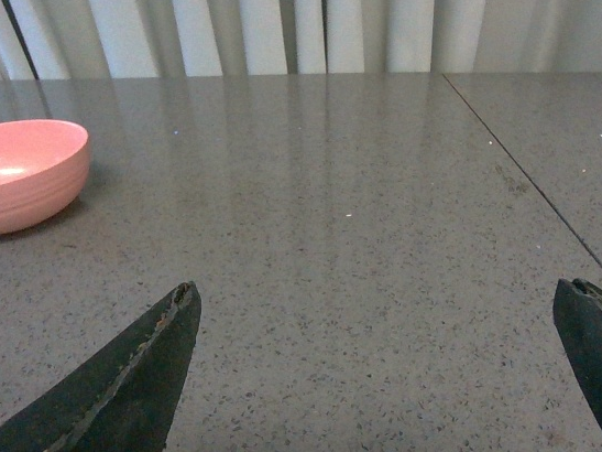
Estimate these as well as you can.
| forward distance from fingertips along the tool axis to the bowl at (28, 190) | 7 in. |
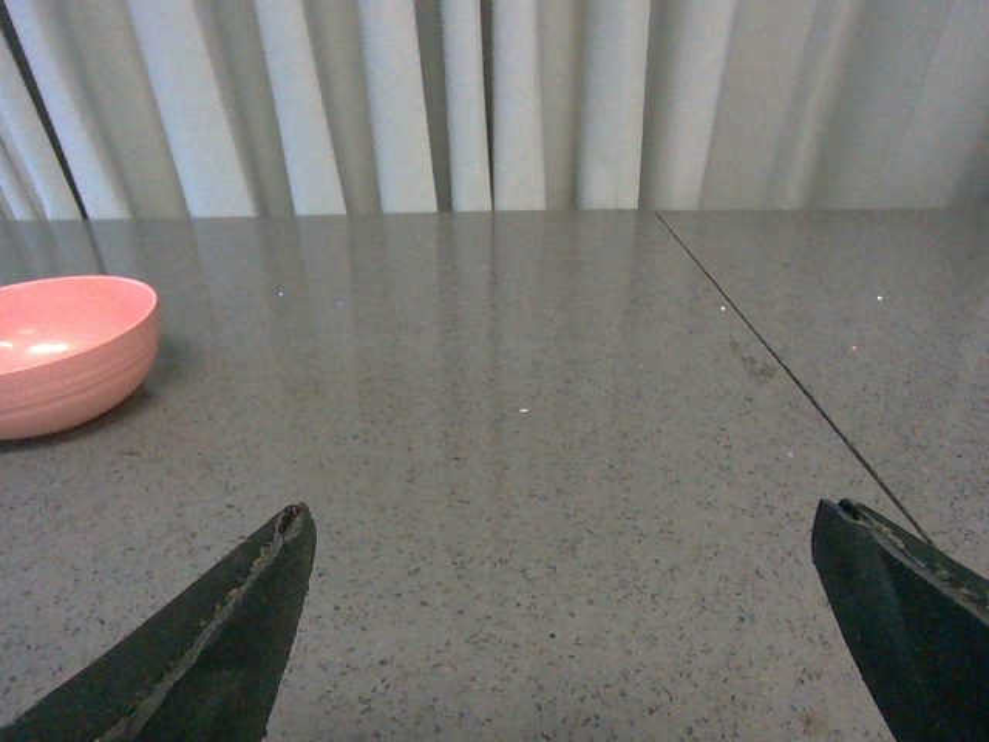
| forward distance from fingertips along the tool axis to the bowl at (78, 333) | 11 in. |
